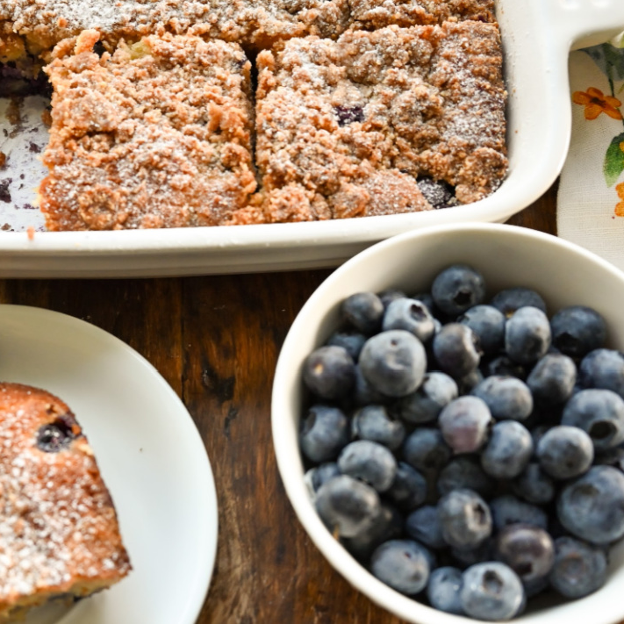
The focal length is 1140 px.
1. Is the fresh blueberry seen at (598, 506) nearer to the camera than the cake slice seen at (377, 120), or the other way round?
fresh blueberry
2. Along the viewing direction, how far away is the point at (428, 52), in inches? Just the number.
13.1
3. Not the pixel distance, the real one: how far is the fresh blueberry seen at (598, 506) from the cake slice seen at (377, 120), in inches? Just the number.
5.0
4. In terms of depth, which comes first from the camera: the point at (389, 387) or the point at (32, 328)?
point at (389, 387)
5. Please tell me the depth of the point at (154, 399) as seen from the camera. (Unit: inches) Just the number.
12.2
